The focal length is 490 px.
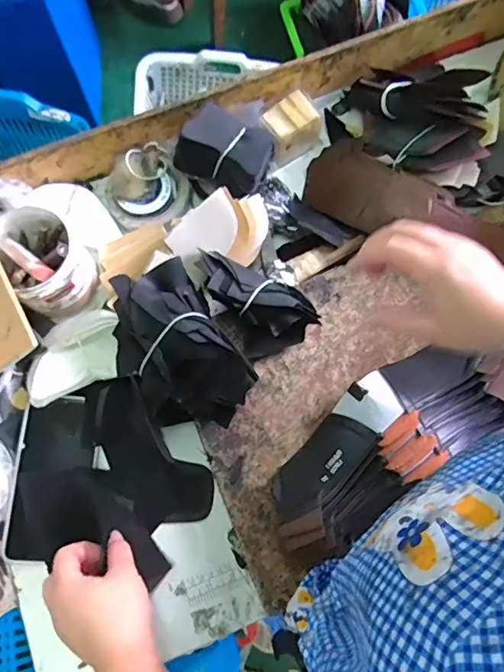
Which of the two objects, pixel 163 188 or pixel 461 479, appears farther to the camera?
pixel 163 188

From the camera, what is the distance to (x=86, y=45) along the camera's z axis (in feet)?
4.464

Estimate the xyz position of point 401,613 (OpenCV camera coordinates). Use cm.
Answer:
(6.8, 12.7, 22.2)

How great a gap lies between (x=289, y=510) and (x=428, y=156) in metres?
0.403

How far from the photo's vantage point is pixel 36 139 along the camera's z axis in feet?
3.784

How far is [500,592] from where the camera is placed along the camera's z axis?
7.87 inches

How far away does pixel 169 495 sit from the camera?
20.42 inches

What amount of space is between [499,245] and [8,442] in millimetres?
564

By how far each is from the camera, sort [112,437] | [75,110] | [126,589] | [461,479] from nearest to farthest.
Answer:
[461,479] < [126,589] < [112,437] < [75,110]

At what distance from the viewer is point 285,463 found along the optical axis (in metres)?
0.492

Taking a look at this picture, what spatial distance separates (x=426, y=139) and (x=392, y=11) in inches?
41.48

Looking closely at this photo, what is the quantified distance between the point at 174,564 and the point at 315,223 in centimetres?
40.0

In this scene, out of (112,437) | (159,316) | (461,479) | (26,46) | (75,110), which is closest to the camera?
(461,479)

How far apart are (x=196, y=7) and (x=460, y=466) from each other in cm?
165.8

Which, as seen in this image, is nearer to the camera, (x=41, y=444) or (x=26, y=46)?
(x=41, y=444)

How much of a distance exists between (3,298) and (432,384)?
419mm

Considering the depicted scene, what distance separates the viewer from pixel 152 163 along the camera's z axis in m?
0.580

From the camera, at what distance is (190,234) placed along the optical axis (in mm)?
516

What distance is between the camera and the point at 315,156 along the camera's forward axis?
0.622m

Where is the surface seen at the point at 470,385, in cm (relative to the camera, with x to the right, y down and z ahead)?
(21.6, 4.9, 48.0)

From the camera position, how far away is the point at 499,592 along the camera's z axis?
20.0cm

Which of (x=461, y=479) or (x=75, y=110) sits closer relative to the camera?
(x=461, y=479)

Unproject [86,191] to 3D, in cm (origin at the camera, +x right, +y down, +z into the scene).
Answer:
(-20.0, -17.5, 59.0)
